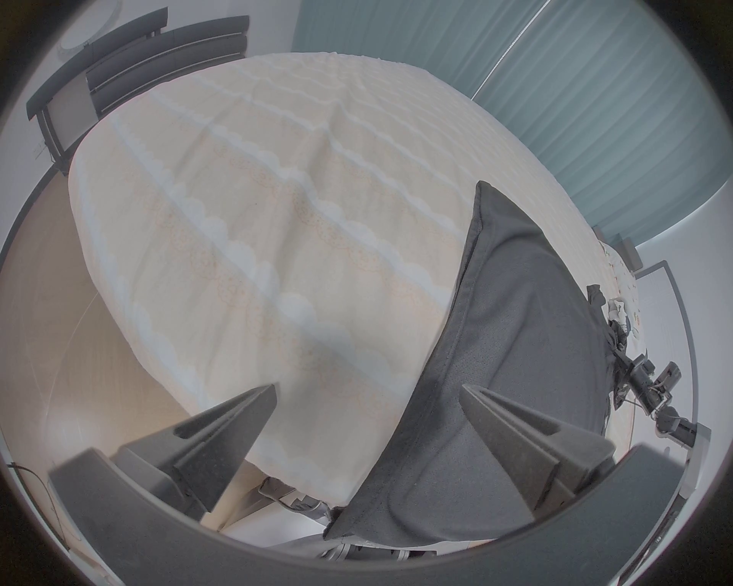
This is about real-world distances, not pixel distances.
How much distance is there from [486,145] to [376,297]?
0.529 meters

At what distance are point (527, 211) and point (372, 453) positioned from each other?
452 millimetres

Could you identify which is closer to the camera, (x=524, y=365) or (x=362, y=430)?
(x=362, y=430)

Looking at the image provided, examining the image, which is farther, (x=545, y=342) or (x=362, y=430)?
(x=545, y=342)

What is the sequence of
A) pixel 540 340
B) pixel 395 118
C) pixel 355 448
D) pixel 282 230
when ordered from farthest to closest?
pixel 395 118
pixel 540 340
pixel 282 230
pixel 355 448

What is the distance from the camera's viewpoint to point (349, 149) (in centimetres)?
18.2

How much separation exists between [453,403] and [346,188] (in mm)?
189

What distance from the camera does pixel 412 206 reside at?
181 millimetres

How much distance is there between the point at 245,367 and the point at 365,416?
75mm

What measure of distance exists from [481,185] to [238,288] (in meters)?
0.323

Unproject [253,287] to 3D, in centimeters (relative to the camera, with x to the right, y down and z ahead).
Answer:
(-6.7, -0.4, 10.9)

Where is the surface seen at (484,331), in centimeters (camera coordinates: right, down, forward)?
(9.8, 3.1, 14.8)

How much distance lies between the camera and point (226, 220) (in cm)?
11.5

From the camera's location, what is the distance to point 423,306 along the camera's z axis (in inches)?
5.73

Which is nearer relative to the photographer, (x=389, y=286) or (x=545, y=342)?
(x=389, y=286)

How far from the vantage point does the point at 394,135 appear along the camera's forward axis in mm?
225

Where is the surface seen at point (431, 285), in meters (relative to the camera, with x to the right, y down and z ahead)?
(0.053, -0.007, 0.155)

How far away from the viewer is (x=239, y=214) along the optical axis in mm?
120

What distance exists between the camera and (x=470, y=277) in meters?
0.163

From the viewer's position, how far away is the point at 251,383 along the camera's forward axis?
0.309 ft

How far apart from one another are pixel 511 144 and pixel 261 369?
987 millimetres

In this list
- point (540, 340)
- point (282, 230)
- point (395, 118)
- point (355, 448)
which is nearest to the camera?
point (355, 448)

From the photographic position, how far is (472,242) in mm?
188
